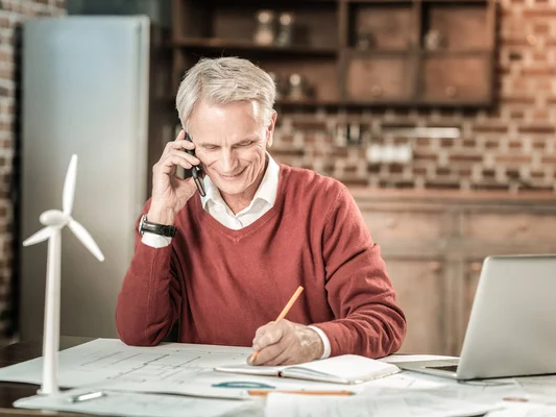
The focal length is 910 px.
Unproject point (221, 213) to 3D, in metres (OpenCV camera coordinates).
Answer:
(-0.13, 0.01, 2.15)

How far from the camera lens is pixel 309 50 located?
4.76 metres

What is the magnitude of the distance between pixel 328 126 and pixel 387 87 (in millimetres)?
418

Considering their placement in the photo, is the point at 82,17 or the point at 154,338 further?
the point at 82,17

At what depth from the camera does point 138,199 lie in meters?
4.09

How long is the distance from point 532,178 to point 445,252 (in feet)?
3.08

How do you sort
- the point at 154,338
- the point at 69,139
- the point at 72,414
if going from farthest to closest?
1. the point at 69,139
2. the point at 154,338
3. the point at 72,414

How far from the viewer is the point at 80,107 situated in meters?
4.12

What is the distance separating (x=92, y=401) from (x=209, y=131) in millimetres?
798

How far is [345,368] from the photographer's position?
161 centimetres

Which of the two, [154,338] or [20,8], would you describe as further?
[20,8]

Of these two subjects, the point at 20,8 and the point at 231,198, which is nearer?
the point at 231,198

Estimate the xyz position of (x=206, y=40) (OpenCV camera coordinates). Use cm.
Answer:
(-38, -88, 474)

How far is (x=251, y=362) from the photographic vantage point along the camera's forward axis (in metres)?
1.66

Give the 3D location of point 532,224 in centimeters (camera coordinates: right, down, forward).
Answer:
(118, 8, 421)

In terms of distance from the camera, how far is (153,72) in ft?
13.9

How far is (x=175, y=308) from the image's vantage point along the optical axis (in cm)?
214

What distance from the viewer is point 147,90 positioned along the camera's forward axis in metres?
4.11

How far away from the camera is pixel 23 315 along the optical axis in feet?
13.8

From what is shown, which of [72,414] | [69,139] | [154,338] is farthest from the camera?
[69,139]

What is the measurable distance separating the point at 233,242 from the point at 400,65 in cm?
284

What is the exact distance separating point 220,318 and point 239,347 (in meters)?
0.23

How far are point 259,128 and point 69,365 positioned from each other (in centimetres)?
70
